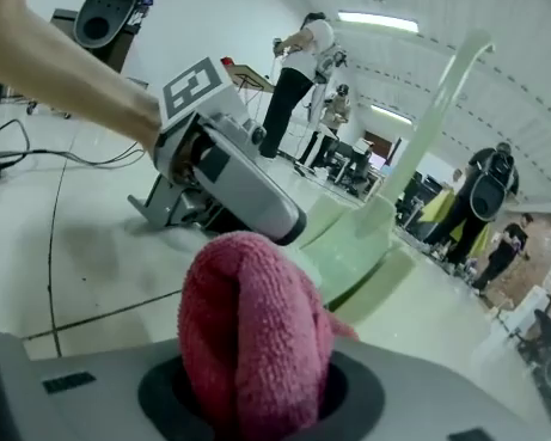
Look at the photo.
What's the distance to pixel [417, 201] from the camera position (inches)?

136.9 in

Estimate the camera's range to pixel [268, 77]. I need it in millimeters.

1722 mm

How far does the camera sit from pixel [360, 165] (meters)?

3.746 m

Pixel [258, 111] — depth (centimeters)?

287.4 cm

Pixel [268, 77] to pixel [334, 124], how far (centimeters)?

163.7 cm

